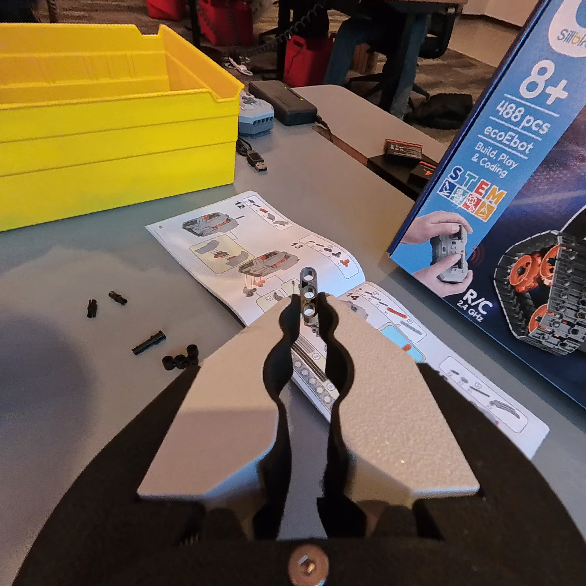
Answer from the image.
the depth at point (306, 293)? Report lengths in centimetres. 15.0 centimetres
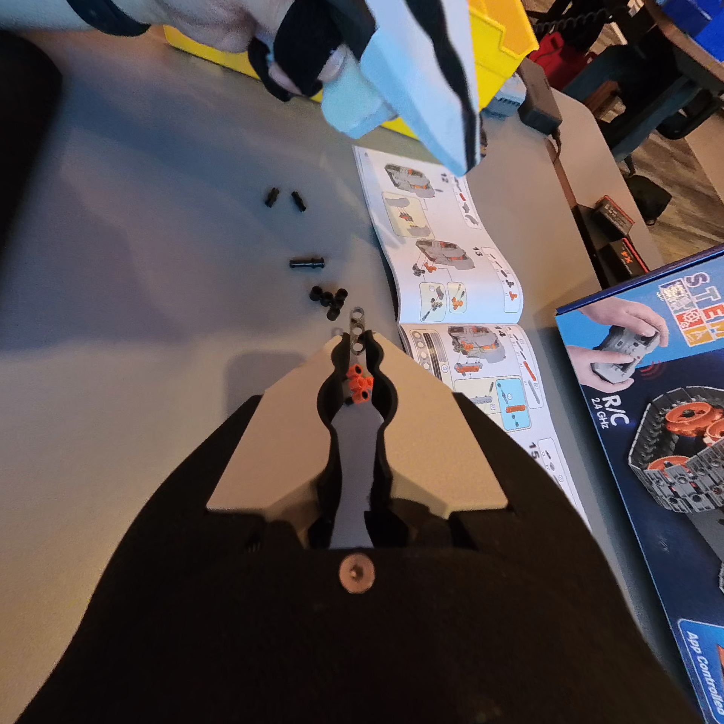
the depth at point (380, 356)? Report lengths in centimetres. 11.4 centimetres
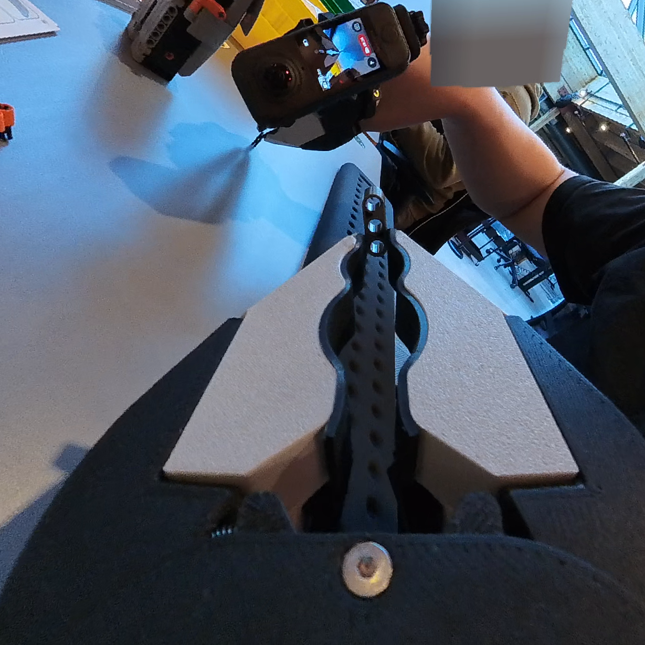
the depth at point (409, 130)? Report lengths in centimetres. 108.5 centimetres
